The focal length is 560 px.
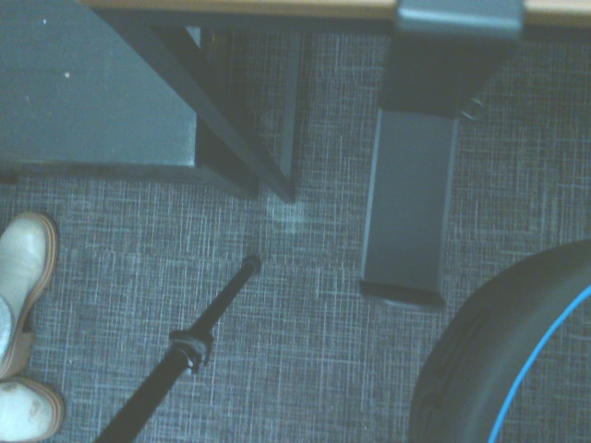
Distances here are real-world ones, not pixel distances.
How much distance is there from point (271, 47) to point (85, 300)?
1.767 ft

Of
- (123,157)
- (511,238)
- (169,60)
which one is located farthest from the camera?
(511,238)

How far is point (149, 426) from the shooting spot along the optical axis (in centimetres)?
94.5

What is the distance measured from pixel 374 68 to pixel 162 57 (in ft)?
2.407

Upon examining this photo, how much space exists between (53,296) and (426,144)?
2.859 feet

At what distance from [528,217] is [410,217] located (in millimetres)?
707

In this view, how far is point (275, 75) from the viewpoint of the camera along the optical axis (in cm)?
95.7

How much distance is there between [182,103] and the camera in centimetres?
48.9

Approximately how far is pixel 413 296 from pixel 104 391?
0.832 m

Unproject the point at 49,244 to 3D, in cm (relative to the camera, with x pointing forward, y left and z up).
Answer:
(96.9, 42.4, -4.8)

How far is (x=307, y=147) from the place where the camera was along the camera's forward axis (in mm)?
946

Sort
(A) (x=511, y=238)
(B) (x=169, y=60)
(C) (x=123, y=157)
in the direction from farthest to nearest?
(A) (x=511, y=238) > (C) (x=123, y=157) > (B) (x=169, y=60)

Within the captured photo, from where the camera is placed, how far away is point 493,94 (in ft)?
3.016

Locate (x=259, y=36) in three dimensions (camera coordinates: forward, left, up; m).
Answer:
(0.961, 0.063, 0.308)

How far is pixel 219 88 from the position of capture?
1.114 feet

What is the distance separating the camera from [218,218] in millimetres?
956

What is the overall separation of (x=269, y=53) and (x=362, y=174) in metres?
0.263

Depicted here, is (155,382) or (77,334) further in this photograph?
(77,334)

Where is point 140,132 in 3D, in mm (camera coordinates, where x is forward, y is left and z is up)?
(492, 136, 74)

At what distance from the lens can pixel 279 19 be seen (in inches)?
7.83

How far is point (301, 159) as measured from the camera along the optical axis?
94.5 centimetres

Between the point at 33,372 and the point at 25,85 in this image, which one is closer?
the point at 25,85

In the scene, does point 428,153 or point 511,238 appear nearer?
point 428,153
